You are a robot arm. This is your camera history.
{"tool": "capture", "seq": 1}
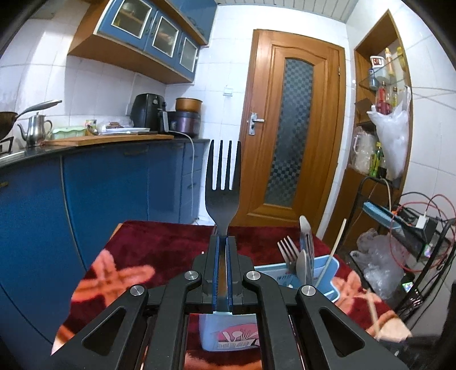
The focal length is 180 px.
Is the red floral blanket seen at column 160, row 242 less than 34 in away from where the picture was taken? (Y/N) Y
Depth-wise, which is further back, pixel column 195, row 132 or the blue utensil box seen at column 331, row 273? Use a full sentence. Ranking pixel column 195, row 132 and the blue utensil box seen at column 331, row 273 by depth, the farther comes out as pixel column 195, row 132.
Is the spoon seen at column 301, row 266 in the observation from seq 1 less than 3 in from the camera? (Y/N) N
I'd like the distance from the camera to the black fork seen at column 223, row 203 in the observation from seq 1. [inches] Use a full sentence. The distance between the lens and the black fork seen at column 223, row 203 in the observation from seq 1 is 5.4 in.
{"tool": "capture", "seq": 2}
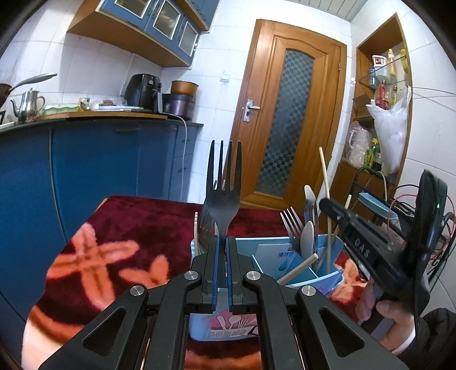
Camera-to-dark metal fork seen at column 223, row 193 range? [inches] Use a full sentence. In camera coordinates, the dark metal fork seen at column 223, row 193 has a depth of 5.3 in.
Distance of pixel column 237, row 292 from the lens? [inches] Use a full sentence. From where the picture was taken, pixel column 237, row 292 is about 2.9 in away.
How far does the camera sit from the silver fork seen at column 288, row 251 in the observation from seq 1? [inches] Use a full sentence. In camera coordinates, the silver fork seen at column 288, row 251 in the observation from seq 1 has a depth of 8.1 in.
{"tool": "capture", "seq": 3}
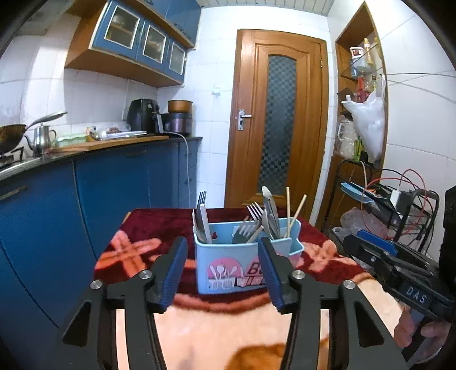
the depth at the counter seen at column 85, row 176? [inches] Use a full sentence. The distance from the camera to the counter seen at column 85, row 176 is 20.0 in.
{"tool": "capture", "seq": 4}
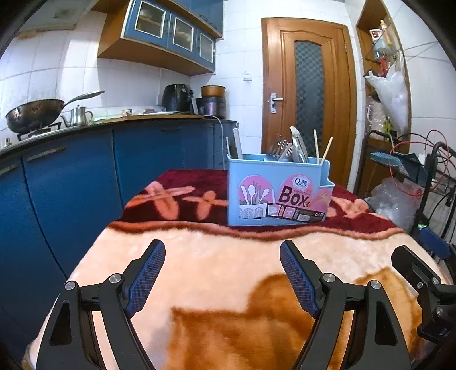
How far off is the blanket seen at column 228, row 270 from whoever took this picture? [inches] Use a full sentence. The range from the camera to the blanket seen at column 228, row 270 is 7.3 in.
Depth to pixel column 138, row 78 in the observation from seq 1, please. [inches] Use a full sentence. Looking through the camera, pixel column 138, row 78 in the observation from seq 1 is about 41.1 in away.
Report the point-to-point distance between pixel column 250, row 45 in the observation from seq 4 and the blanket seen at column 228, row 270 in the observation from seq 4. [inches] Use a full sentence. The distance from pixel column 250, row 45 in the observation from seq 4 to the blanket seen at column 228, row 270 in the observation from seq 4 is 72.6 in.
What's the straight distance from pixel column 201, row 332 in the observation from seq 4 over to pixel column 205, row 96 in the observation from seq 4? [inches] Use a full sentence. The direct distance between pixel column 201, row 332 in the observation from seq 4 and pixel column 205, row 96 in the observation from seq 4 works out to 63.7 in.
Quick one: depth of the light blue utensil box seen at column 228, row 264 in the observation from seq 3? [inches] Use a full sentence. Relative to the camera, the light blue utensil box seen at column 228, row 264 in the observation from seq 3 sits at a depth of 9.5 in.
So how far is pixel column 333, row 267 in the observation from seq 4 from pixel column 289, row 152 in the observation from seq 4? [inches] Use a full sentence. From pixel column 333, row 267 in the observation from seq 4 to pixel column 289, row 152 in the observation from seq 4 it is 8.2 in.
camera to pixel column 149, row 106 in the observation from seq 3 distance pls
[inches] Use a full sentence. The camera is separated from pixel column 149, row 106 in the observation from seq 3 by 40.7 in.
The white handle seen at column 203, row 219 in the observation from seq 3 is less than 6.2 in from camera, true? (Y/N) N
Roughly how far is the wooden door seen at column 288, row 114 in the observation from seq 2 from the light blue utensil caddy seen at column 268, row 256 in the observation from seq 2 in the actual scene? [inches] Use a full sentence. The straight-line distance between the wooden door seen at column 288, row 114 in the observation from seq 2 and the light blue utensil caddy seen at column 268, row 256 in the observation from seq 2 is 52.2 in.
